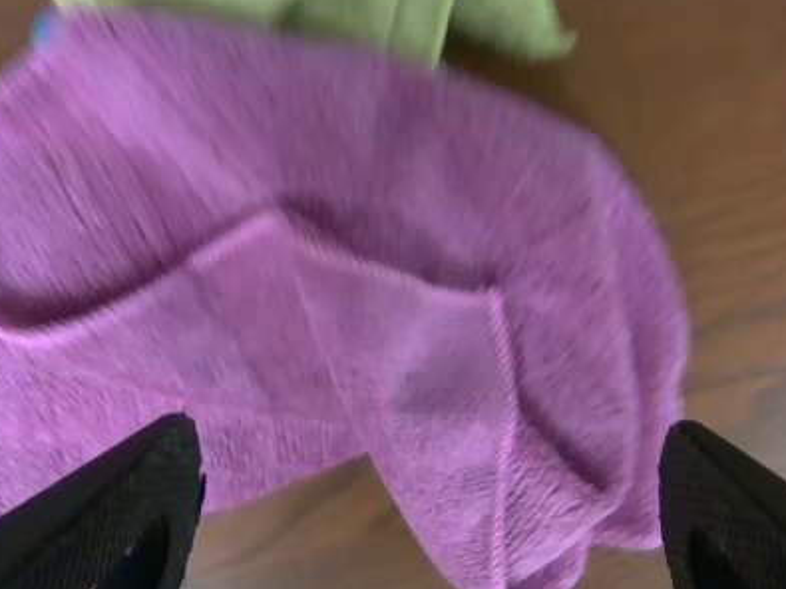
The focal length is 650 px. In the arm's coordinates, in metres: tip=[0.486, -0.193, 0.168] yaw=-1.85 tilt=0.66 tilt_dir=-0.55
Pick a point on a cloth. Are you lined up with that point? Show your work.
Cloth: at (283, 239)
Where the gripper would land if lowered straight down: (352, 411)
Error right in the picture ≈ -0.025 m
Error up in the picture ≈ 0.055 m
Picture right, in the arm's axes = (cos(yaw), sin(yaw)) = (cos(-1.85), sin(-1.85)) = (-0.276, -0.961)
Picture up, in the arm's axes = (-sin(yaw), cos(yaw)) = (0.961, -0.276)
Move = error right * picture right + error up * picture up = -0.025 * (-0.276, -0.961) + 0.055 * (0.961, -0.276) = (0.060, 0.009) m
Target = tip + move = (0.486, -0.193) + (0.060, 0.009) = (0.546, -0.184) m
Length of the move = sqrt(0.060^2 + 0.009^2) = 0.061 m
Lined up (within 0.02 m)? 0.061 >= 0.02, so no
